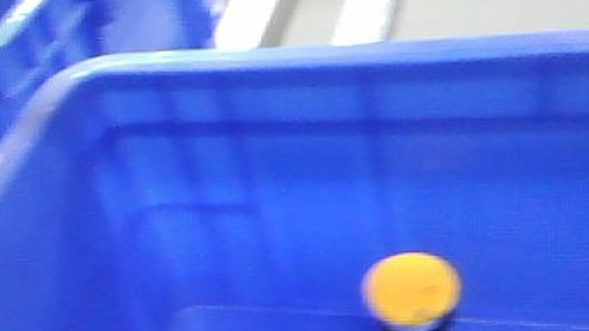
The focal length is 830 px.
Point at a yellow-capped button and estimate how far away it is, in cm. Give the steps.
Position in the image: (410, 289)
Opposite edges: (364, 290), (460, 290)
Span in pixels = 460 − 364 = 96 px
True span ≈ 3.7 cm
Depth = focal length × true span / span in pixels = 830 × 3.7 / 96 = 32.0 cm
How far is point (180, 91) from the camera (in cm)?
34.4
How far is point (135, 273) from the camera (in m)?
0.408
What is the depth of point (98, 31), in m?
0.460
